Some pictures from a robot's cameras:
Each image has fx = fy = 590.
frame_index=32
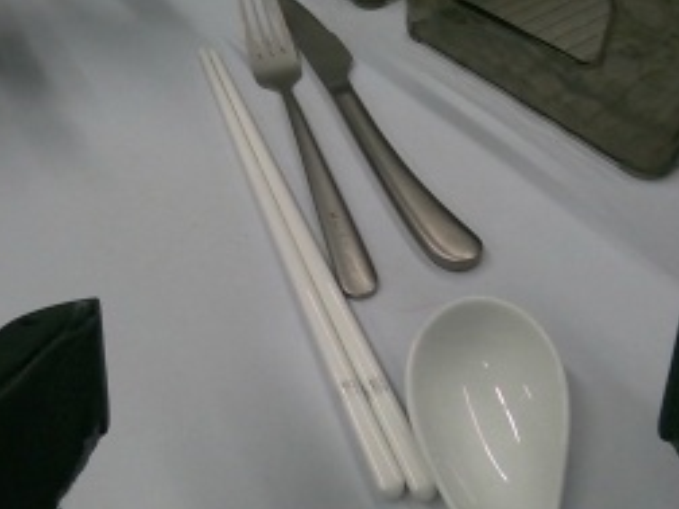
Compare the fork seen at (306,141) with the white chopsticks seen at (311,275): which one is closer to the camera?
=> the white chopsticks
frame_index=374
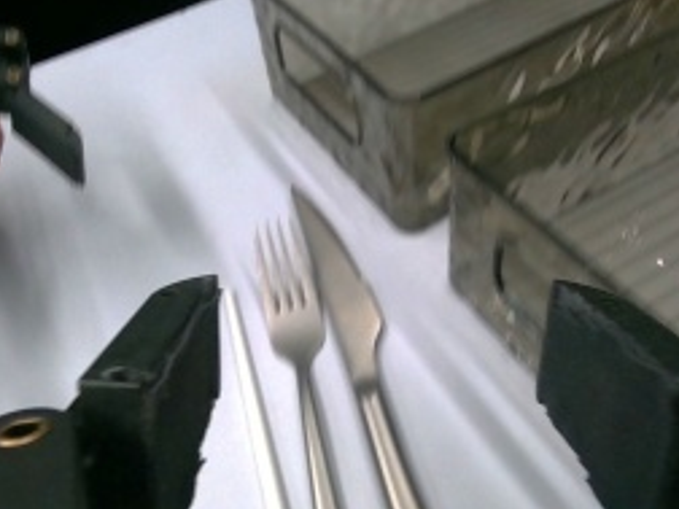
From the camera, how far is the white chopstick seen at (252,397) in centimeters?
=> around 23.3 centimetres
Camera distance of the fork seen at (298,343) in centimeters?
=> around 24.6 centimetres
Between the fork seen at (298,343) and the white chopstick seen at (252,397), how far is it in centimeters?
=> around 3.0 centimetres
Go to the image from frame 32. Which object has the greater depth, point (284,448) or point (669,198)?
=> point (669,198)
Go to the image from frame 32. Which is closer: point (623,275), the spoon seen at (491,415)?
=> the spoon seen at (491,415)
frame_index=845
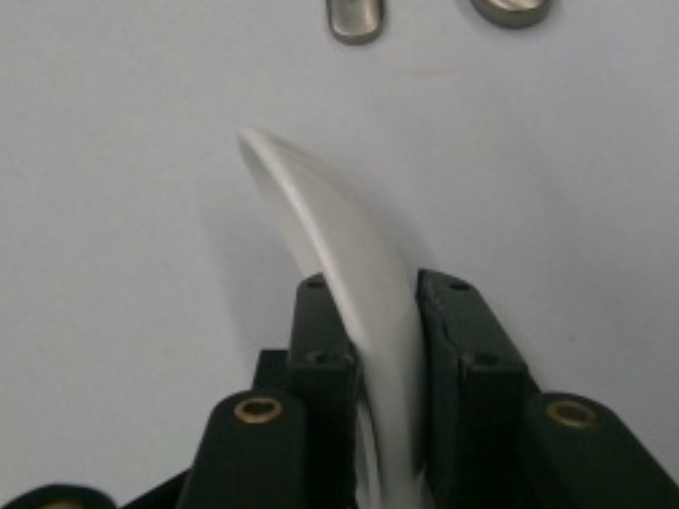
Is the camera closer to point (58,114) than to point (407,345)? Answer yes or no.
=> no
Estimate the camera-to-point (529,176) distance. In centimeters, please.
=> around 12.1 centimetres
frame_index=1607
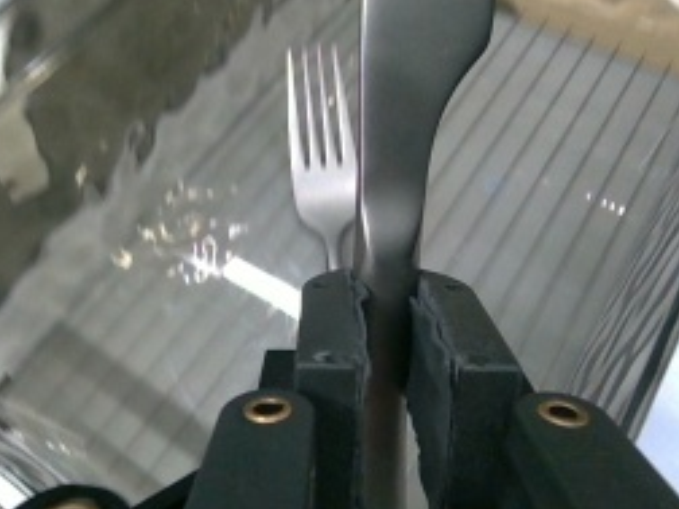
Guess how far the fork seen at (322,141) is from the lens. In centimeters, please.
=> around 21.9 centimetres
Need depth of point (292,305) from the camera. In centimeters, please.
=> around 19.1 centimetres
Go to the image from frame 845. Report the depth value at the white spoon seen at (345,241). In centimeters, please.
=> around 9.2 centimetres
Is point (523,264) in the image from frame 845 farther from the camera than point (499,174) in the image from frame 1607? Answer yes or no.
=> no
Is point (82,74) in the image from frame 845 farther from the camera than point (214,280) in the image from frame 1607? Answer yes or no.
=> no
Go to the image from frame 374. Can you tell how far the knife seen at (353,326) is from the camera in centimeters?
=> around 24.6 centimetres
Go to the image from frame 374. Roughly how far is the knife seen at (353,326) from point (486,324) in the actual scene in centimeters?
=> around 5.4 centimetres
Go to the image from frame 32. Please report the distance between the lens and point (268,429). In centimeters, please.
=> around 16.9 centimetres
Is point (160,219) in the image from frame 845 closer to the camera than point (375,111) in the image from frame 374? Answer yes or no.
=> yes
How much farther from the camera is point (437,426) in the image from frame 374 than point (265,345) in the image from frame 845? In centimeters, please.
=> 10.4 centimetres
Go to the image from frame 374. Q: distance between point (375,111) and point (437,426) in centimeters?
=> around 12.6 centimetres
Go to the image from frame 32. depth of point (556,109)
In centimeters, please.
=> around 24.0 centimetres
